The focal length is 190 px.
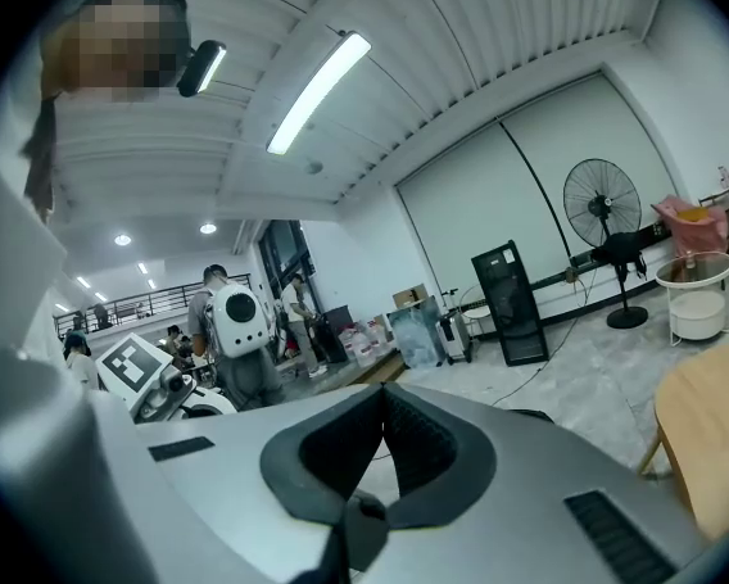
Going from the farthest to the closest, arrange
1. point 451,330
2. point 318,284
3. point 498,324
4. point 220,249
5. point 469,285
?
point 220,249
point 318,284
point 469,285
point 451,330
point 498,324

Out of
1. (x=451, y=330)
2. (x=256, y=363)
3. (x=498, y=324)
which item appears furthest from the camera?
(x=451, y=330)

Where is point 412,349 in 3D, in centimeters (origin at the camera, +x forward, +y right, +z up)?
(241.6, 62.2, -76.2)

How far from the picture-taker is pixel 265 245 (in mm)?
7121

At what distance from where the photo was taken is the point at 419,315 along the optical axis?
224.9 cm

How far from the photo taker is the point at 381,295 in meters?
3.289

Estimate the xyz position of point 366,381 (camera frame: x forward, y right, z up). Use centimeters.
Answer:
(240.4, 1.2, -117.9)

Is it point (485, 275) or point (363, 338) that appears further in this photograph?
point (363, 338)

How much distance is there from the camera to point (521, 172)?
1.693 meters

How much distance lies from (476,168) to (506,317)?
2012 millimetres

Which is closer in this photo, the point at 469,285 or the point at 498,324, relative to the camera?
the point at 498,324

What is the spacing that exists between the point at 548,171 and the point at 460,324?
2202mm

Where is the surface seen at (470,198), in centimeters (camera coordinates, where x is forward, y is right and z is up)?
(221.0, 141.1, 127.5)

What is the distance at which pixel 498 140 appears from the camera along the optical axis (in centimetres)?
175.0

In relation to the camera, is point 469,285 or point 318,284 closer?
point 469,285

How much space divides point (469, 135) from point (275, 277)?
6.922 metres

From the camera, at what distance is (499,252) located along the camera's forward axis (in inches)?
52.82

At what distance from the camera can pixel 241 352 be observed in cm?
100.3

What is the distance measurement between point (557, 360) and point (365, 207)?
3287 millimetres

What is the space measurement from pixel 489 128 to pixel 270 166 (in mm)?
2891

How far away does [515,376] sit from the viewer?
126.9cm

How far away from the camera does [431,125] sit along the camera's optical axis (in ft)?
6.612

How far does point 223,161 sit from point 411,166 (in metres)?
2.481
